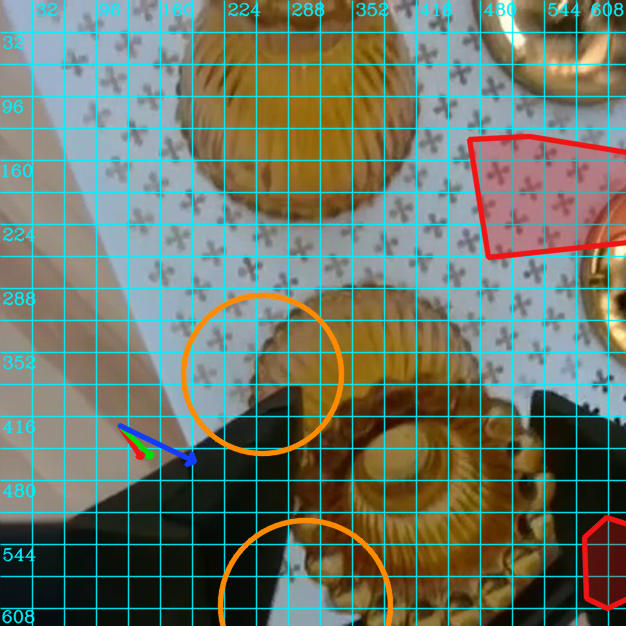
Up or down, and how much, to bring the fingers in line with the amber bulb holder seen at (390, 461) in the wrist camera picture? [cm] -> 1.0 down
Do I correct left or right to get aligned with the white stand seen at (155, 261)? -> left
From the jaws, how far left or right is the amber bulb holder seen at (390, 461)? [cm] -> 0.5 to the left
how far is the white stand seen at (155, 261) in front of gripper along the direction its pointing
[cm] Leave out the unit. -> 5.9
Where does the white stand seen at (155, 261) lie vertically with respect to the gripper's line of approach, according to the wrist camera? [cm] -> 1.3 up
